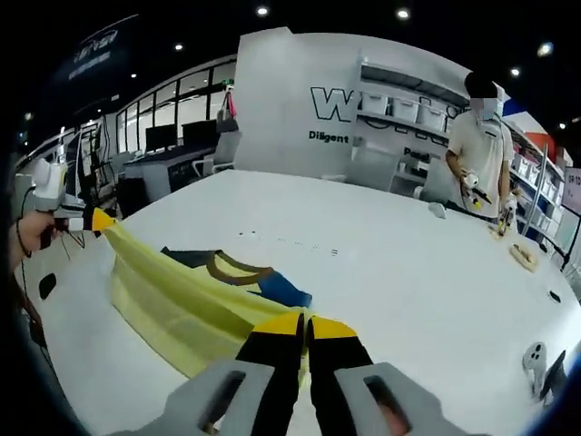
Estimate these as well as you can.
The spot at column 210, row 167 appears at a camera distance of 7 ft.
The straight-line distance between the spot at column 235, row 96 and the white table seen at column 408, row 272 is 9 ft.
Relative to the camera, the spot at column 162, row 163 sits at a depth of 5 ft.
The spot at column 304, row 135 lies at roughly 8 ft from the camera.
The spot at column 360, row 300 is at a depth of 1 ft.
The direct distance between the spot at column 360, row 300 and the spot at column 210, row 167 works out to 7 ft.
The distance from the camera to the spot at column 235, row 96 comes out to 7 ft.
